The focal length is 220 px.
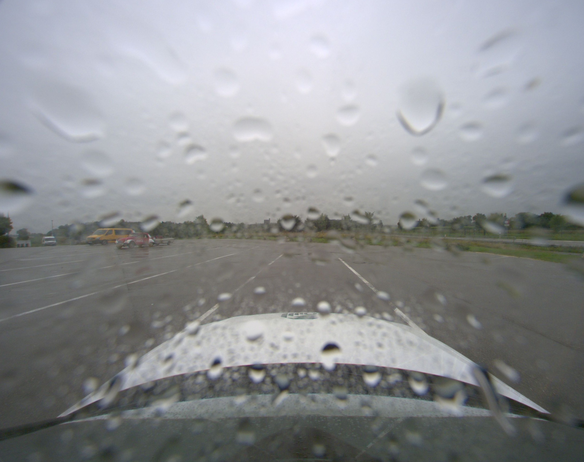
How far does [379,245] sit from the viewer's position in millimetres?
20302

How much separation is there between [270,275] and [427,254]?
10037mm

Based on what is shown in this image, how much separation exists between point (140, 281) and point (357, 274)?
23.0ft

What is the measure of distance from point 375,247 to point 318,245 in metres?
5.99

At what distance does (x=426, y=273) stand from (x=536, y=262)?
219 inches

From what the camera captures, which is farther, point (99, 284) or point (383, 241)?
point (383, 241)

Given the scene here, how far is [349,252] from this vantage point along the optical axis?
15.2 m

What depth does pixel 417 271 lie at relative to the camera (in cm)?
794

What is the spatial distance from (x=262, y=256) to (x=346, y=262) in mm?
5622

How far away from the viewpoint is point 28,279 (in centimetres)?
719

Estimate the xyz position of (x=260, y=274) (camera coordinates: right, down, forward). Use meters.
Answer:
(-1.28, 1.57, 7.78)

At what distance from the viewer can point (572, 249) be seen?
18392mm

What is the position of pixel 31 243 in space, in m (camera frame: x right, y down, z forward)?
(-78.28, 4.18, 64.66)

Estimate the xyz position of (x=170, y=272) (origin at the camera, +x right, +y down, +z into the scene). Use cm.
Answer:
(-478, 160, 831)

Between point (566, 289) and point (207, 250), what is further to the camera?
point (207, 250)

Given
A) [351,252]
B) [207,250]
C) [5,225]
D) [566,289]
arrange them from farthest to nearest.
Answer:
[5,225] > [207,250] > [351,252] > [566,289]

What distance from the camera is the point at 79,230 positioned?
3071 inches

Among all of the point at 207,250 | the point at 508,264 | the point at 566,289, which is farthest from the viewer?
the point at 207,250

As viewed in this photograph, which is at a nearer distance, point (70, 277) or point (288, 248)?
point (70, 277)

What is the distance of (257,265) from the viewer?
393 inches

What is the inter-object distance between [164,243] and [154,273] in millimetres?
20589

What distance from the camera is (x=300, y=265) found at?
9916 mm

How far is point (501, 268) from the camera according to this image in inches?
313
